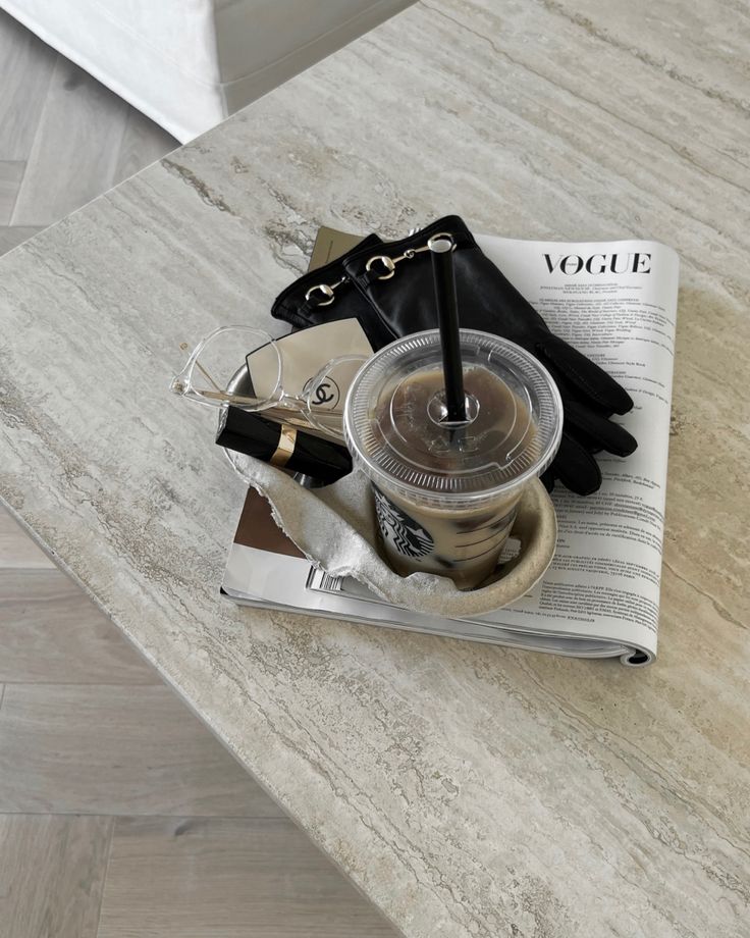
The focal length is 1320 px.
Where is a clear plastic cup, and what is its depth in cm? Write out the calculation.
Position in the image: (444, 458)
Edge pixels: (434, 572), (467, 329)
Span in the image = sqrt((467 - 434)**2 + (572 - 329)**2) = 245 px
Actual span ~ 10.4 cm
Distance = focal length * actual span / span in the image = 1320 * 10.4 / 245 = 56.0 cm
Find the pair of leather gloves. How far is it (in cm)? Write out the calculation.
Position in the image: (482, 307)
Edge pixels: (338, 258), (635, 441)
Span in the image = sqrt((635 - 338)**2 + (441 - 258)**2) = 349 px
Actual span ~ 19.4 cm
Distance = focal length * actual span / span in the image = 1320 * 19.4 / 349 = 73.4 cm
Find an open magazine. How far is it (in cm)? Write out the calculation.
Position in the image: (589, 526)
Edge pixels: (418, 630), (678, 260)
Span in the image = sqrt((678 - 418)**2 + (630 - 260)**2) = 452 px
Actual span ~ 23.3 cm
Distance = focal length * actual span / span in the image = 1320 * 23.3 / 452 = 68.0 cm
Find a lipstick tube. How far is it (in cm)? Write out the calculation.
Position in the image: (282, 446)
Edge pixels: (219, 423), (351, 469)
Span in the image = sqrt((351 - 219)**2 + (469 - 423)**2) = 140 px
Actual span ~ 6.8 cm
Distance = focal length * actual span / span in the image = 1320 * 6.8 / 140 = 64.1 cm
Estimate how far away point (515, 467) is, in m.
0.552
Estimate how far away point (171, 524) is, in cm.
71.0
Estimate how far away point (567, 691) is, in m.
0.653
